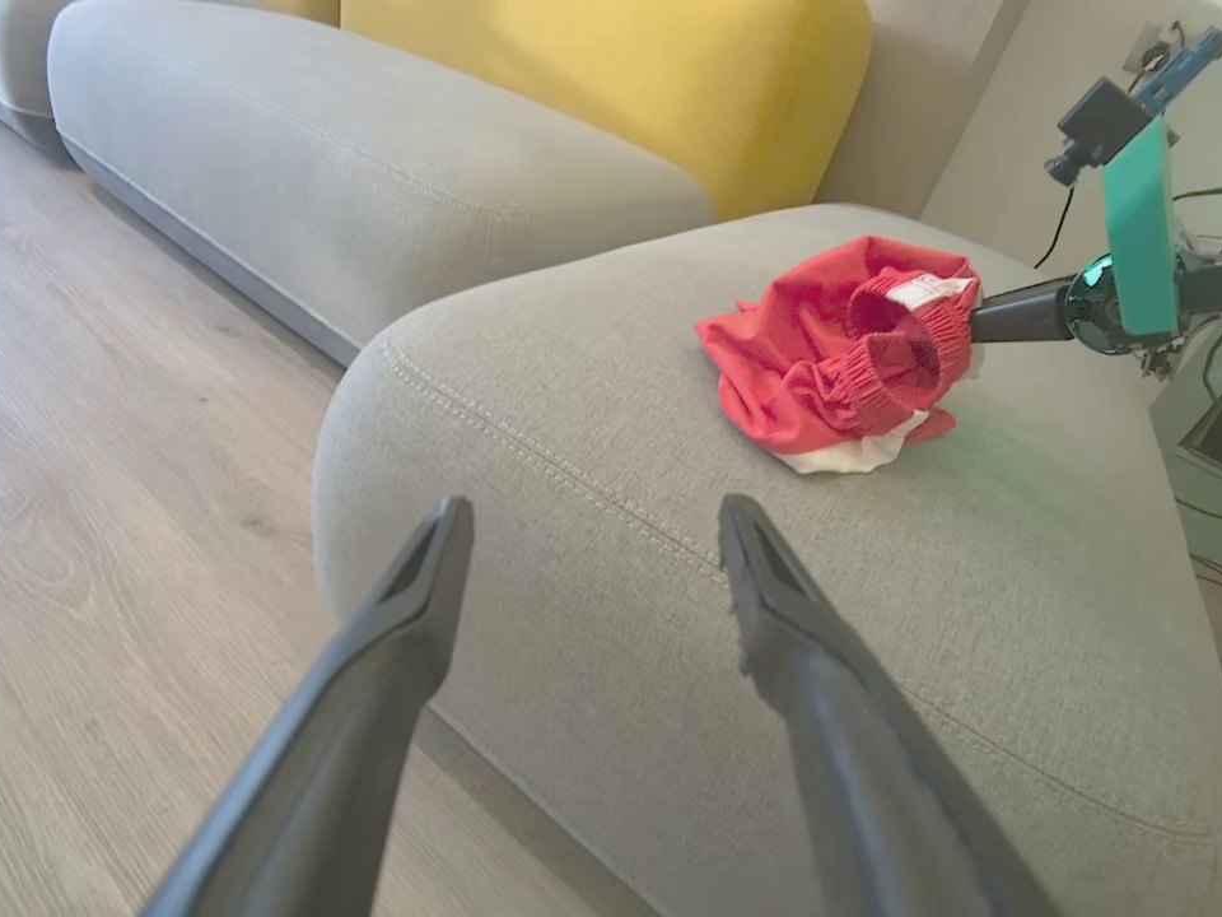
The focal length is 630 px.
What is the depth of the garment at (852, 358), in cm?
32.6
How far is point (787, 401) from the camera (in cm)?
31.8
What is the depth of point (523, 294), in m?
0.432
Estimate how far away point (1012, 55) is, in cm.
115.3
